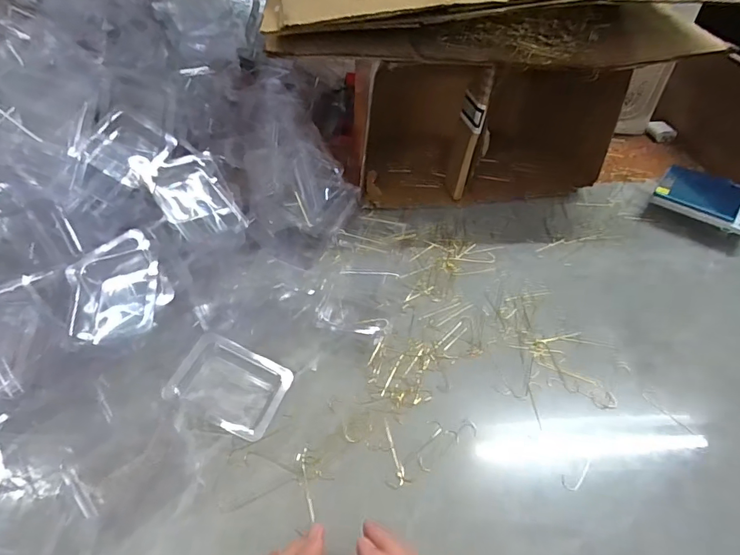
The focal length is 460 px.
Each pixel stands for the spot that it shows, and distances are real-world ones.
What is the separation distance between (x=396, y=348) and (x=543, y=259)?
0.824 feet

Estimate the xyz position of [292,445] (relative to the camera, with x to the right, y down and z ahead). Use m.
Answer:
(-0.067, 0.145, 0.399)

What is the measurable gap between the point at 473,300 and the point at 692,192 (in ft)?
1.395

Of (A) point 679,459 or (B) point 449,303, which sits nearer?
(A) point 679,459

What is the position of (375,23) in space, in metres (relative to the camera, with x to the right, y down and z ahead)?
(0.006, -0.271, 0.490)

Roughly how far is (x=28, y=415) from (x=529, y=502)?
43.4cm

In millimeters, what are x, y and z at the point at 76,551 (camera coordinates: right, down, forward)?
(-217, 203, 341)

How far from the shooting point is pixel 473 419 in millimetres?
421

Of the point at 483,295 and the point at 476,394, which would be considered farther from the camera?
the point at 483,295

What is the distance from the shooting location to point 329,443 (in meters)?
0.402

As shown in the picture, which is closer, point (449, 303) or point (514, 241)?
point (449, 303)

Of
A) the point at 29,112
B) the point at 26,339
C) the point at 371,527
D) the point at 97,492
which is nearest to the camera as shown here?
the point at 371,527

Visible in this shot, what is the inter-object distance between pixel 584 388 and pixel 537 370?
0.149ft

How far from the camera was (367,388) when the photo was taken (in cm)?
44.3

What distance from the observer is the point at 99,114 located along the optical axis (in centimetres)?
51.4

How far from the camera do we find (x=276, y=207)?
54.3 centimetres

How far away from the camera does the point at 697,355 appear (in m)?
0.492

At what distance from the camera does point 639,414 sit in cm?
42.9

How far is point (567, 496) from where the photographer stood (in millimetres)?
374

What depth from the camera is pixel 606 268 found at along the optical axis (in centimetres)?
58.5

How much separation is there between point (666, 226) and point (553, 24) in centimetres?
32.8

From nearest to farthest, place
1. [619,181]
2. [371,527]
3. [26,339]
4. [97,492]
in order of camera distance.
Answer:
[371,527] < [97,492] < [26,339] < [619,181]

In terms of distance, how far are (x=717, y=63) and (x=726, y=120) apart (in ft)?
0.365
